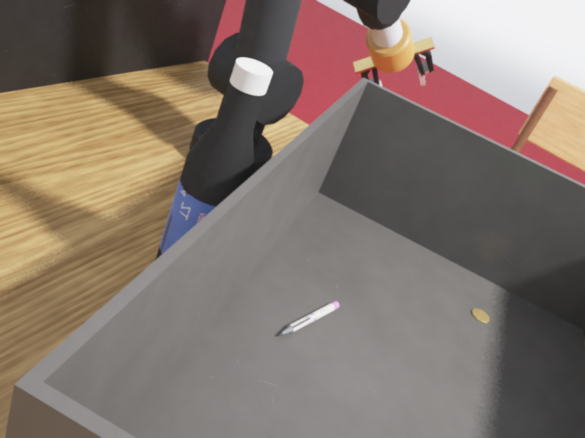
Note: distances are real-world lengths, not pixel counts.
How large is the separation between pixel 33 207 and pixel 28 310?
0.470 ft

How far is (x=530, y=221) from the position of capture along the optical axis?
2.509 feet

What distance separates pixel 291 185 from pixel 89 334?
34.4cm

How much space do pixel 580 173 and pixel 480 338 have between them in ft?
12.16

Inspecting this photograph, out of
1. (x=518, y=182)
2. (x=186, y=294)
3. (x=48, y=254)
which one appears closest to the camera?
(x=186, y=294)

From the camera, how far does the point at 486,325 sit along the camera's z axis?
28.74 inches

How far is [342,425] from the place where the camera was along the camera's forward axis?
529 millimetres

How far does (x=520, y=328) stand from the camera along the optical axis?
2.457 feet

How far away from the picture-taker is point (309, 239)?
0.75 metres

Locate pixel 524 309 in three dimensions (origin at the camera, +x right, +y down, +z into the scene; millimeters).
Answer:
(293, 115, 788)

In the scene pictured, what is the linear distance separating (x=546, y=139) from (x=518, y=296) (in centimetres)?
124.1

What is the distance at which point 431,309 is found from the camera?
2.353 feet

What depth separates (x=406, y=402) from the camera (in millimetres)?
579

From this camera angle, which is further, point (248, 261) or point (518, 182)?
point (518, 182)

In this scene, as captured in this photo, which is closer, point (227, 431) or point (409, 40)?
point (227, 431)

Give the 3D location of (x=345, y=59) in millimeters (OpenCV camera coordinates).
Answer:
(358, -1079, 4225)

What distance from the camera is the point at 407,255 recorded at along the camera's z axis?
0.80 meters
